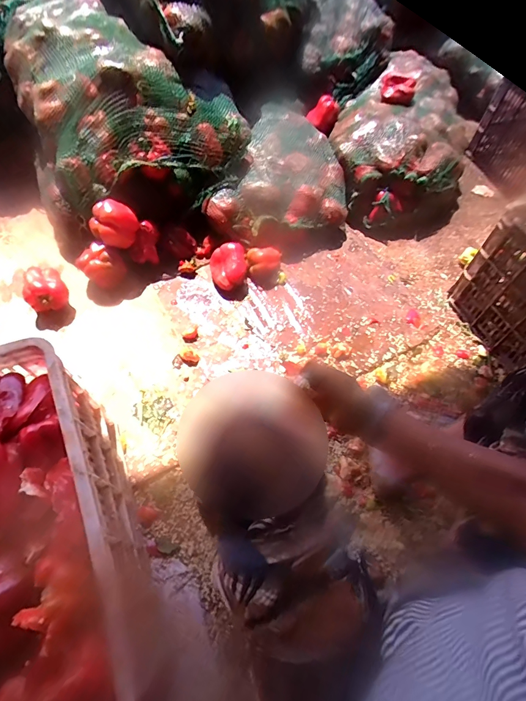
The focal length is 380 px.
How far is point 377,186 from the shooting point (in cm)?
116.4

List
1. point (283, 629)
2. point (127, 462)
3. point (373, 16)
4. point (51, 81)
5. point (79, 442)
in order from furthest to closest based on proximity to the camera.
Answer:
point (373, 16) → point (51, 81) → point (127, 462) → point (79, 442) → point (283, 629)

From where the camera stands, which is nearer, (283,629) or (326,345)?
(283,629)

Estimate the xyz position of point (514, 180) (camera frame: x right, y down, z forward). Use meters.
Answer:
(0.951, -0.643, 1.424)

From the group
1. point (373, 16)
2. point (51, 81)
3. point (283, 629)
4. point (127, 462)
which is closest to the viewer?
point (283, 629)

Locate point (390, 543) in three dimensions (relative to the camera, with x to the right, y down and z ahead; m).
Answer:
(0.248, 0.376, 0.732)

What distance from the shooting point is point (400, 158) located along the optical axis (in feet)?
3.668

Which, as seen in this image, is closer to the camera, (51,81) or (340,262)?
(51,81)

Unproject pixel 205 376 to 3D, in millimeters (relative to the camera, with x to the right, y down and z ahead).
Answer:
(-137, 62, 890)

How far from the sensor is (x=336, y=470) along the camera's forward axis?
2.596 feet

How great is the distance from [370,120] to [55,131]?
885 mm

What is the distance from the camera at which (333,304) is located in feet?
3.368

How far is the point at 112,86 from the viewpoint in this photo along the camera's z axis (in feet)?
2.773

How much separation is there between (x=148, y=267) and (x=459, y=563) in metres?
0.919

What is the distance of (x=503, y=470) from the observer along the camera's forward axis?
0.413 m

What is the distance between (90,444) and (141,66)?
0.891 meters

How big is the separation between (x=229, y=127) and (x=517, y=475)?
3.376 feet

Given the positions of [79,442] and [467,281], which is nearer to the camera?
[79,442]

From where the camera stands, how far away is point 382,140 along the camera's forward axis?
112.7cm

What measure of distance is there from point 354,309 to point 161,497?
0.665 m

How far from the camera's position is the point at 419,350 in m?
0.980

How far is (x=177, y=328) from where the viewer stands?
960 mm

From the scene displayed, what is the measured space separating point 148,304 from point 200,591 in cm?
66.8
